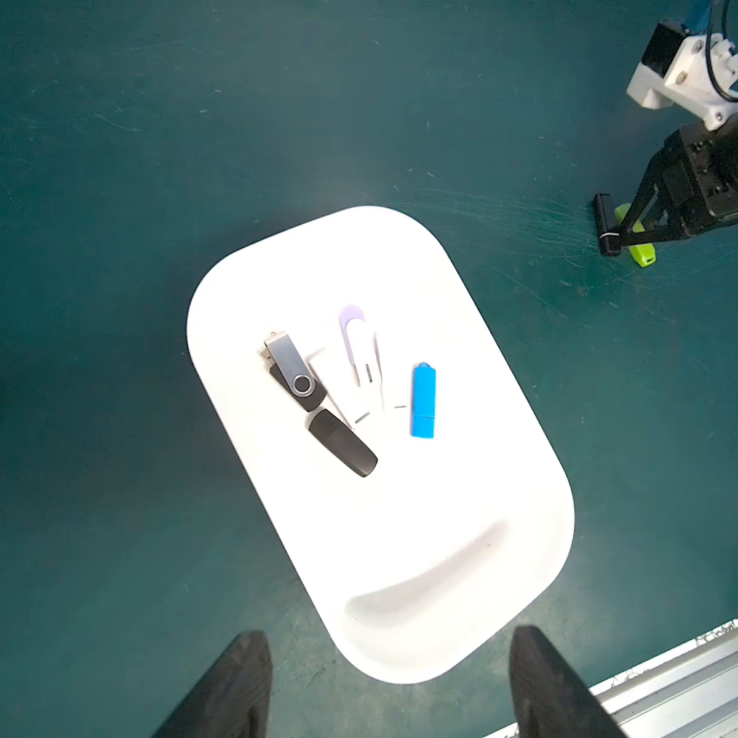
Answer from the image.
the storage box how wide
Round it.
roughly 16 centimeters
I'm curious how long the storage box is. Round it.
I'd say 24 centimeters.
